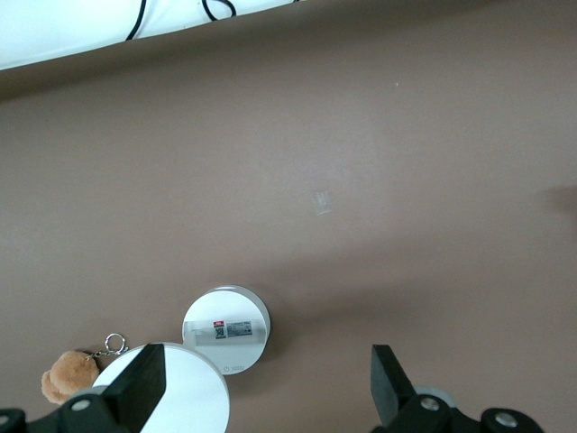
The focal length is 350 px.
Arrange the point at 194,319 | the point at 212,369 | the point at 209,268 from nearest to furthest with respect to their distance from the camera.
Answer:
the point at 212,369
the point at 194,319
the point at 209,268

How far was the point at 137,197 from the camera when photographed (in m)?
0.508

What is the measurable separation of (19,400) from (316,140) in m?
0.594

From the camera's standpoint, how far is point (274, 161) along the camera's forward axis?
49.6 cm

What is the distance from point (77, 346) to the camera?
521 millimetres

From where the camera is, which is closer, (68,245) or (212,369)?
(212,369)

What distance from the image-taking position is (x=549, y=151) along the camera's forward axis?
0.477 meters

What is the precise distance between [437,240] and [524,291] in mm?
141

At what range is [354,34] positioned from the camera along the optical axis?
483 mm

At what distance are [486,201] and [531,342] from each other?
0.209 meters

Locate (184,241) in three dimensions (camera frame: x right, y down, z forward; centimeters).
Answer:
(-15.5, 3.0, 50.7)

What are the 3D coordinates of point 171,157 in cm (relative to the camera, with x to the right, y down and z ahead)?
(-17.2, -9.1, 50.3)

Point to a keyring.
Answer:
(66, 383)

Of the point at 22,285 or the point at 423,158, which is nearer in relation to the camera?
the point at 423,158

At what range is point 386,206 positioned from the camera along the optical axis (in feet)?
1.612

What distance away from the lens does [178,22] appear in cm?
49.4

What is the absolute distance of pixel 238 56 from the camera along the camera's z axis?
1.616ft

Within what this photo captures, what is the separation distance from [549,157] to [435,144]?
156 millimetres
